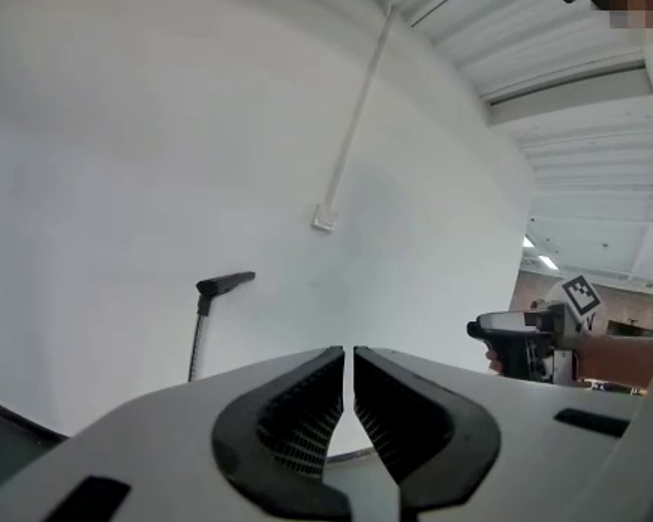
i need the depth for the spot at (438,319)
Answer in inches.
Approx. 49.2 inches
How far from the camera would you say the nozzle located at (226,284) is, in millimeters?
Approx. 605 millimeters
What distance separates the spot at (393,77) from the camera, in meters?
Approx. 0.890 meters
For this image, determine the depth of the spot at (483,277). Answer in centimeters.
Approx. 139.6 centimeters
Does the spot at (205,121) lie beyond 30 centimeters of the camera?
Yes
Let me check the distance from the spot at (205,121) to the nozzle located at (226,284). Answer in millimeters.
Approx. 563 millimeters
